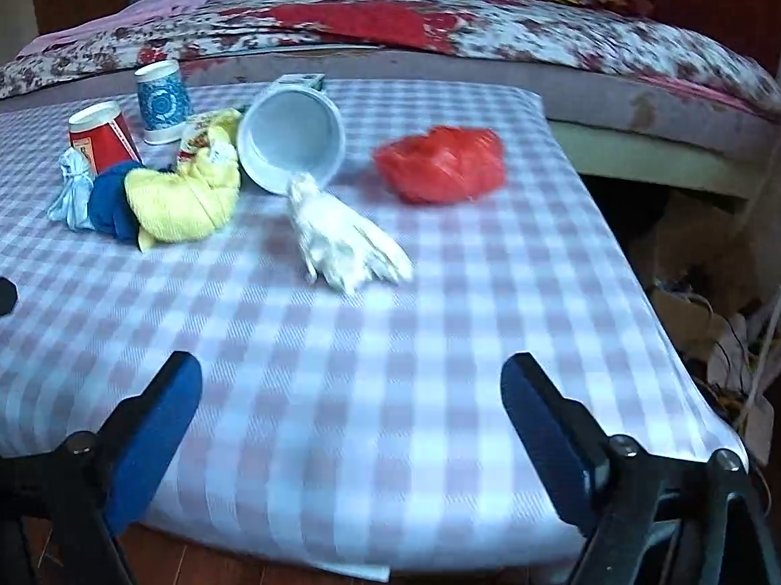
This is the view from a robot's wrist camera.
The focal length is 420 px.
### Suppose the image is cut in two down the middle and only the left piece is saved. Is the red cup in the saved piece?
Yes

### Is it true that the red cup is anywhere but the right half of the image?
Yes

